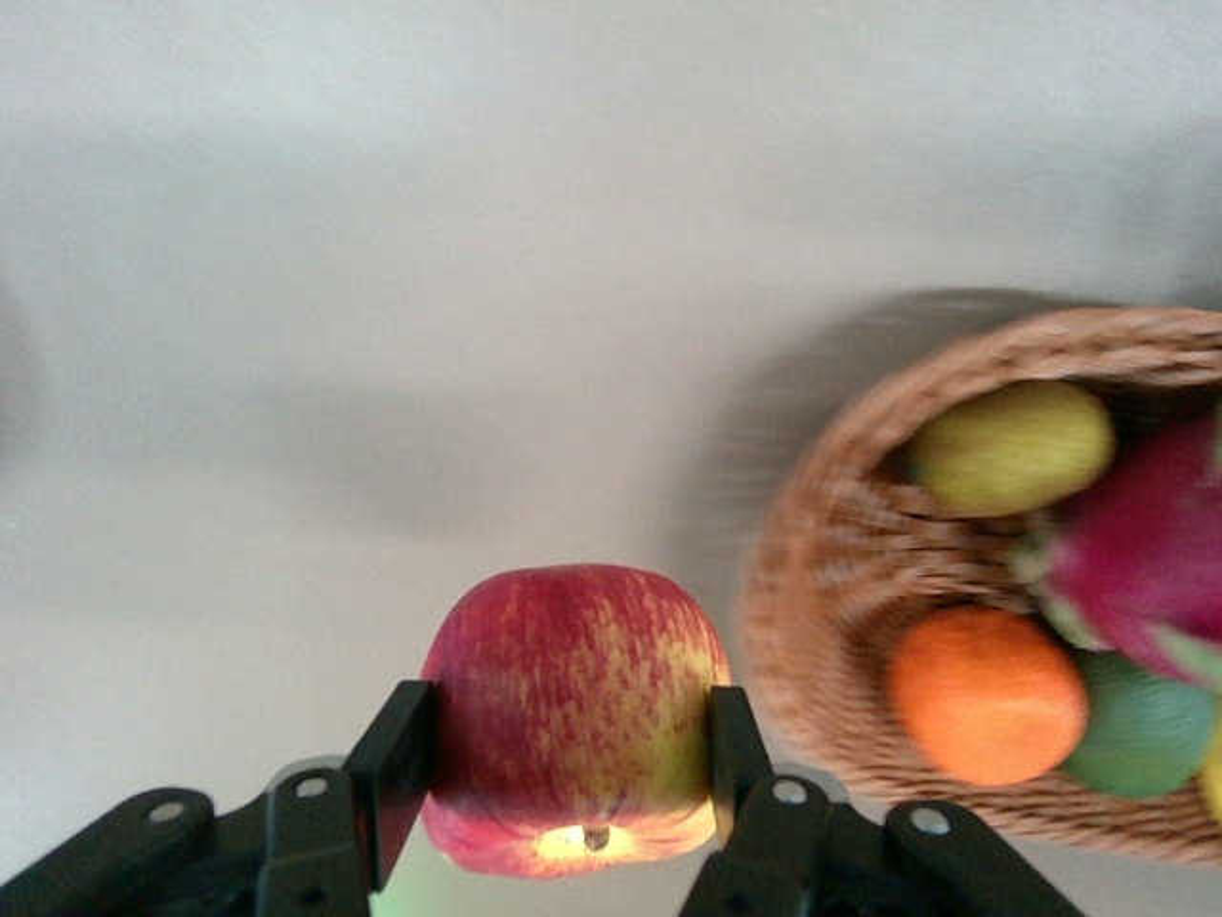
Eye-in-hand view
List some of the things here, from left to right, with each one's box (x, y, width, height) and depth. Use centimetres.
1. wicker basket: [741, 308, 481, 557]; 33.6 cm
2. orange fruit: [888, 606, 202, 179]; 29.9 cm
3. yellow-green fruit: [909, 380, 206, 136]; 25.7 cm
4. purple dragon fruit: [1016, 413, 206, 275]; 25.6 cm

